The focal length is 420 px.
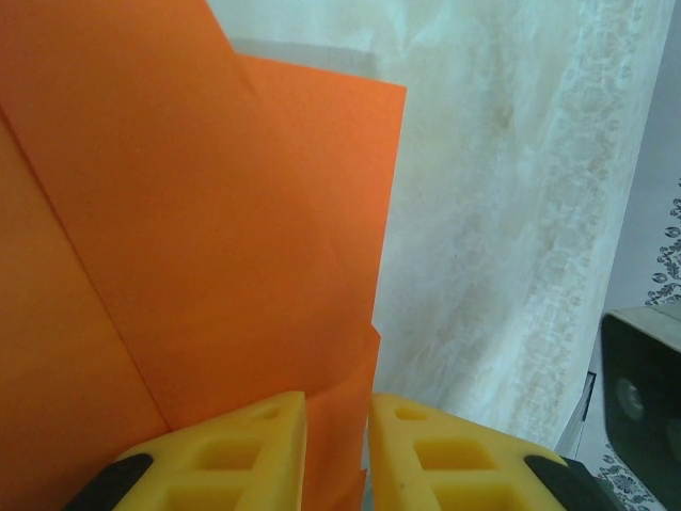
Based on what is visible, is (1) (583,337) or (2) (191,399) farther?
(1) (583,337)

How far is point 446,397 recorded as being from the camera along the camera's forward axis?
17.2 cm

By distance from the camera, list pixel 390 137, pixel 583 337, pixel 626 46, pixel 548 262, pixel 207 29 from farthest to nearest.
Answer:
pixel 583 337, pixel 626 46, pixel 548 262, pixel 390 137, pixel 207 29

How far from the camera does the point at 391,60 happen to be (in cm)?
9.6

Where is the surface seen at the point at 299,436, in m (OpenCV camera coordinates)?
(-0.008, 0.035, 0.081)

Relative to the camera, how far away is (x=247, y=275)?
7.6 centimetres

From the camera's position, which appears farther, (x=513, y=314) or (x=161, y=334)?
(x=513, y=314)

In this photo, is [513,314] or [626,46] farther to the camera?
[626,46]

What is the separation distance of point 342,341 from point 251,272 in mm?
36

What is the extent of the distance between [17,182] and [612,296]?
25.22 inches

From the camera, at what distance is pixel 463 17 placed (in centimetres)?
11.6

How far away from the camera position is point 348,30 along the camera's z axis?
84mm

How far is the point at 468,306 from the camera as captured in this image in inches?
6.55

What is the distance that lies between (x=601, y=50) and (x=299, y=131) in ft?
0.78

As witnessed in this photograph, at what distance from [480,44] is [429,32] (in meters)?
0.03

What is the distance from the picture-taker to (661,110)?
0.47m

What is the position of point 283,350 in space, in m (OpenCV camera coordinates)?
(-0.012, 0.020, 0.088)

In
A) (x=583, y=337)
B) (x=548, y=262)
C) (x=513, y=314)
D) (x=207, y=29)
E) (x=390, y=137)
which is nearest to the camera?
(x=207, y=29)

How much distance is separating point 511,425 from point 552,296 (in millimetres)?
89

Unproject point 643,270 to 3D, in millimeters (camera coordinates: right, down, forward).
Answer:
(378, 19, 525)

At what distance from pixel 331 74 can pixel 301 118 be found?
0.038 ft

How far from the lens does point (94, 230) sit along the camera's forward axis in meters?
0.06

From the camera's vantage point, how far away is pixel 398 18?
9.5 cm
